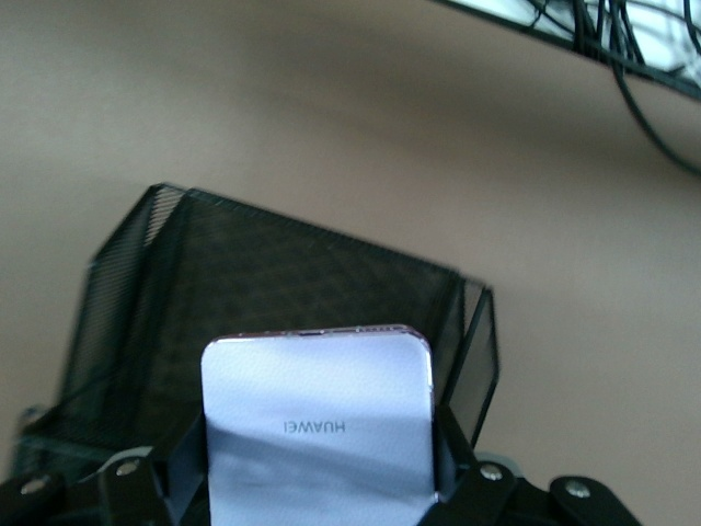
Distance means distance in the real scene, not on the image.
The direct distance between the point at <71, 198> and the point at <84, 509> works out to 307 mm.
The depth of the point at <305, 56> is 342 mm.
In camera coordinates, the point at <549, 118> has a depth of 367 mm.
From the lens, the point at <84, 509> is about 102 mm away.
In this image, the depth of the point at <169, 94> is roughly 336 mm.
The point at <71, 198> has a depth from the camera of 337 mm.
The distance from the point at <169, 94> to the point at <549, 118> is 319 mm.
The distance separating the point at <423, 441> and the point at <537, 412> is roughly 314 mm.
